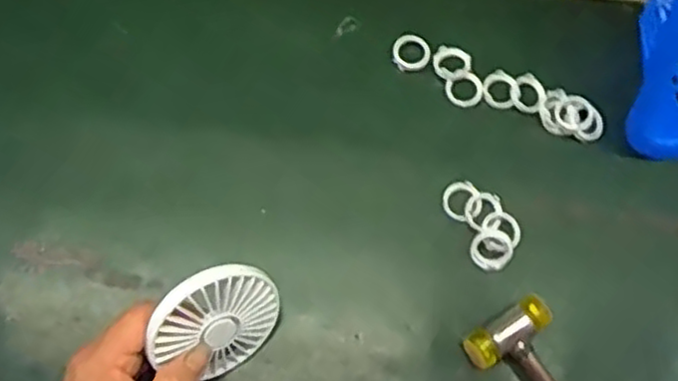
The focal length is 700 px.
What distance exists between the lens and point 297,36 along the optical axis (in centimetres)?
56.3

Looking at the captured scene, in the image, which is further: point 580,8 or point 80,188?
point 580,8

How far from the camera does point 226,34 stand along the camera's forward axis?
566mm

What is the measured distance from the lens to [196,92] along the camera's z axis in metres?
0.551

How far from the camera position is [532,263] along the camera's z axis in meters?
0.498

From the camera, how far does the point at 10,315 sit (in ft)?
1.563

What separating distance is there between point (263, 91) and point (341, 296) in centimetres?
17.4

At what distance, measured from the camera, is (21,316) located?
0.476m

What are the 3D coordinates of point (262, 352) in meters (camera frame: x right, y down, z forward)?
(-0.052, 0.111, 0.479)

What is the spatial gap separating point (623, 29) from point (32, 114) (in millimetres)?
468

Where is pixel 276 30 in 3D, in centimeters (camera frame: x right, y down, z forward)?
(-5.0, -12.9, 56.5)

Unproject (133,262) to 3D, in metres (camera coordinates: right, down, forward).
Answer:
(-0.146, 0.051, 0.498)

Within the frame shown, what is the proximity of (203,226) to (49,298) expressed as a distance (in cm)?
11.5

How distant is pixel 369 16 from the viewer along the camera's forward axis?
566 millimetres

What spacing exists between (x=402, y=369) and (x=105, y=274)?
8.60 inches

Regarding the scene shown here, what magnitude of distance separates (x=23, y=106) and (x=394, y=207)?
0.964 ft

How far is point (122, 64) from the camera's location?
0.554 m

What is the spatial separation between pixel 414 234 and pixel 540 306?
0.101 metres

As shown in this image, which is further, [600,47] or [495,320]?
[600,47]

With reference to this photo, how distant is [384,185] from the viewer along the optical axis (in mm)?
521

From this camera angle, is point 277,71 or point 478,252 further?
point 277,71
